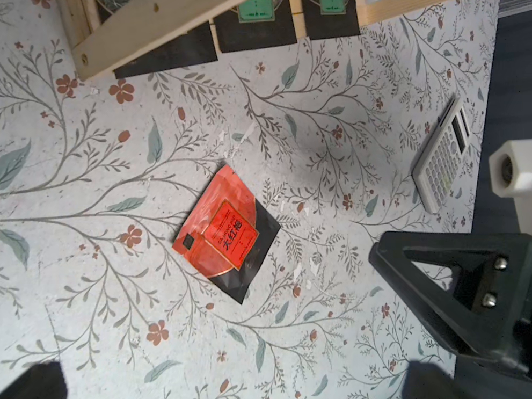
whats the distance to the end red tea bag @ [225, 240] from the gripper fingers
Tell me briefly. It's 0.207 m.
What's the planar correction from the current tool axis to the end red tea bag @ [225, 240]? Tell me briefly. The gripper should go 0.004 m left and 0.093 m down.
